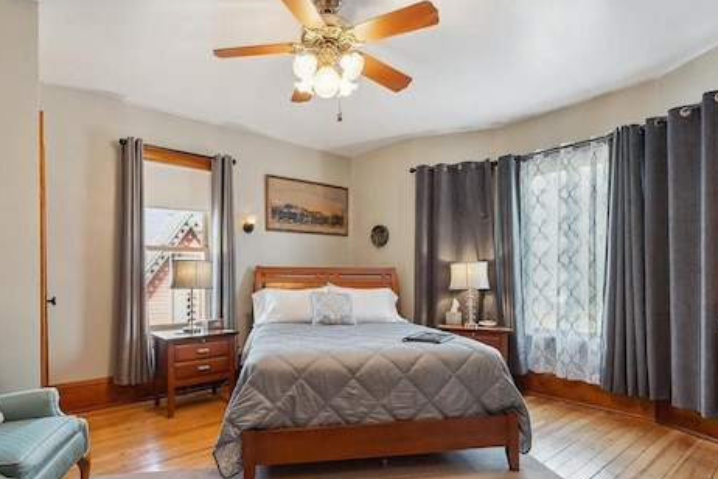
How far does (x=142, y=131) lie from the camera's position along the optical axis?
12.1 ft

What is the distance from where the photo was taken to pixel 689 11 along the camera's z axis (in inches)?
107

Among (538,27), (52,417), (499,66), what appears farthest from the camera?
(499,66)

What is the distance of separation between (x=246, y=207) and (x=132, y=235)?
133 centimetres

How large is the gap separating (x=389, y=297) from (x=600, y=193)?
7.05 feet

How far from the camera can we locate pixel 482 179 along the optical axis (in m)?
4.58

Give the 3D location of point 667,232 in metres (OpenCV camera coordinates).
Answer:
(2.38, -0.03, 3.39)

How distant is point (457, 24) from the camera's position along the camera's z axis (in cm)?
270

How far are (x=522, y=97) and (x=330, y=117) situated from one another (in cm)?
181

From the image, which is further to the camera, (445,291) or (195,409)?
(445,291)

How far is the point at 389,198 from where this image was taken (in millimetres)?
5203

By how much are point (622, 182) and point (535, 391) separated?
7.07ft

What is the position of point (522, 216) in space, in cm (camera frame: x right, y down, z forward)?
(167, -21, 434)

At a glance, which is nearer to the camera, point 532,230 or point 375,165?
point 532,230

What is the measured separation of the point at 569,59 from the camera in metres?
3.23

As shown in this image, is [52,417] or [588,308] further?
[588,308]

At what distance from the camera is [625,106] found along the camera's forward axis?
12.4 feet

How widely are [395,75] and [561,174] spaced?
95.6 inches

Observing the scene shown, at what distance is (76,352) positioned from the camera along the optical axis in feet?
10.4

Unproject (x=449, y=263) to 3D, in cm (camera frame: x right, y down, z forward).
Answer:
(100, 29, 461)

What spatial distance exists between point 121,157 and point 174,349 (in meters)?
1.84

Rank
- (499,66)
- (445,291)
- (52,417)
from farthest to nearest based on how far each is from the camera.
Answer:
(445,291) > (499,66) > (52,417)

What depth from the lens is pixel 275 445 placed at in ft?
7.03
